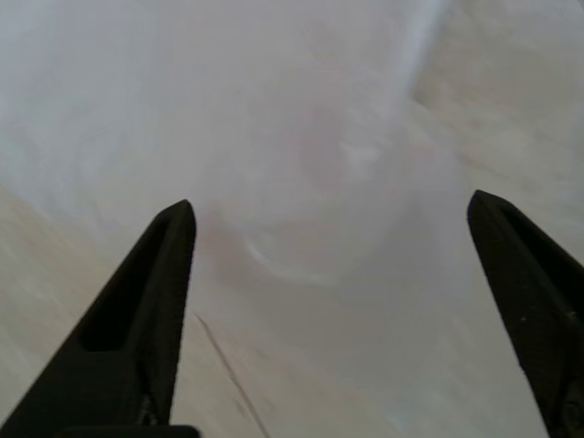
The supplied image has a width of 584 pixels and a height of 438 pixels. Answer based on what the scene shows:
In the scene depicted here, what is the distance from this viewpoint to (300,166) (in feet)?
1.03

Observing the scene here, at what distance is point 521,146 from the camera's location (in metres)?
0.30

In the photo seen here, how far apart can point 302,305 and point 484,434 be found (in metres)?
0.15

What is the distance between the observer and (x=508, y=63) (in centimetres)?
30.8

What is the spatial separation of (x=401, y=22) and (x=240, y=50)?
11.1 centimetres

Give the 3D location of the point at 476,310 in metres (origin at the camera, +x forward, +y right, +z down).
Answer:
(0.304, 0.126, 0.063)

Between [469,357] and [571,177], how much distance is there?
140mm

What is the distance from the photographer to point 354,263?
31.6 centimetres

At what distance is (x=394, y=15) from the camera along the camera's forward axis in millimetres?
306

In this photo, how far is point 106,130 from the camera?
1.082 feet

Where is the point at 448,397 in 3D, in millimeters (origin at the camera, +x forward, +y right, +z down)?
(304, 108, 123)

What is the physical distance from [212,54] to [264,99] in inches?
1.92

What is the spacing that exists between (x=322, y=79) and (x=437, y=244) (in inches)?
5.43

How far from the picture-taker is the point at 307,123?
31.2 cm

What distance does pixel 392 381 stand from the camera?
0.31 metres

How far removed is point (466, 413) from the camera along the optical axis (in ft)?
0.99

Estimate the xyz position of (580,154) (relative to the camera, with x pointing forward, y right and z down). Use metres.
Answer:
(0.298, 0.193, -0.043)

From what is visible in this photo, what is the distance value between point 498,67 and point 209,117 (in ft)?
0.67
